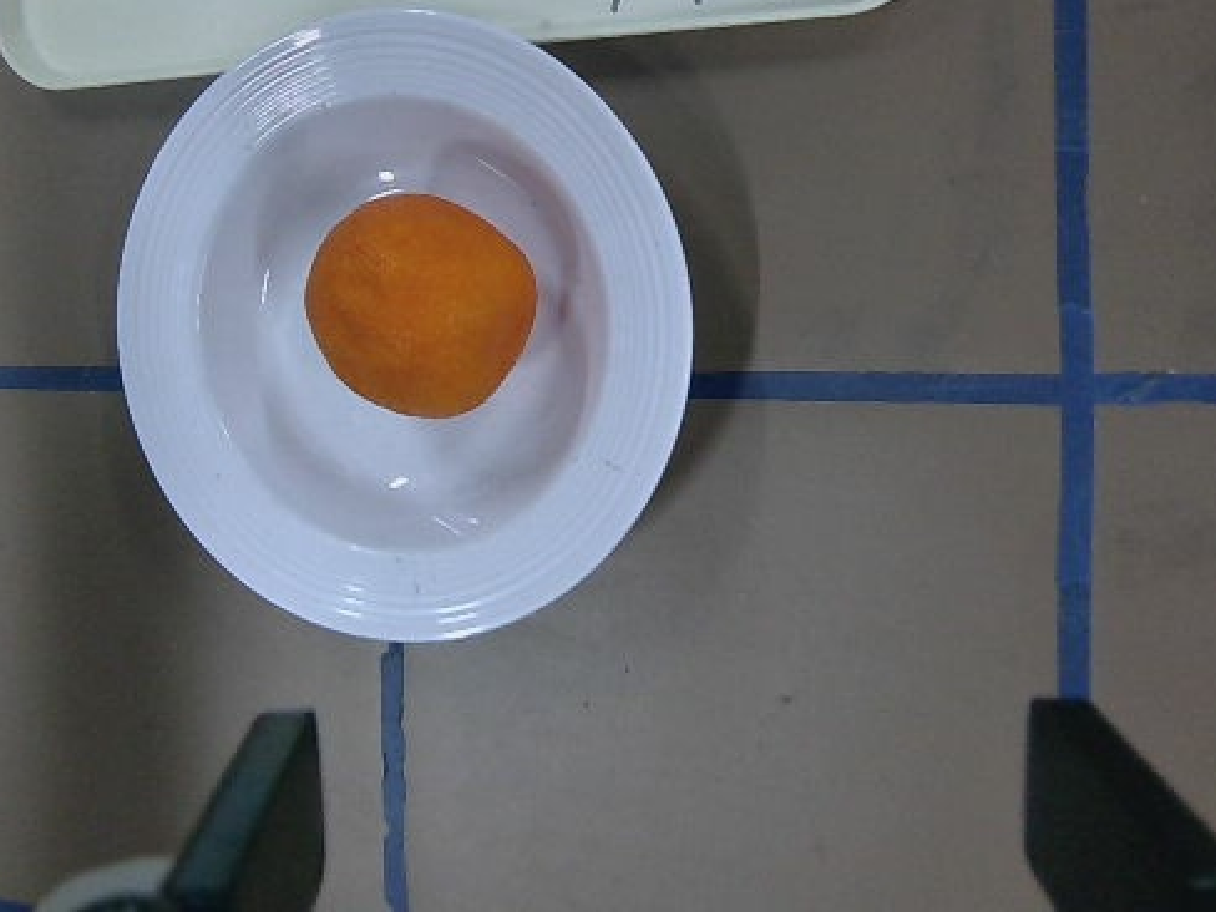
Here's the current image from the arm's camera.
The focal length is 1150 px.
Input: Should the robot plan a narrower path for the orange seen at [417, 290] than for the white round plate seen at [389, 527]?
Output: Yes
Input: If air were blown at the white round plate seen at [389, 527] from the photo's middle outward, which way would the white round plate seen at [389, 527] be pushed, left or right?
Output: Left
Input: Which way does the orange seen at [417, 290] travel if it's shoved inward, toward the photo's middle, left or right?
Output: Right
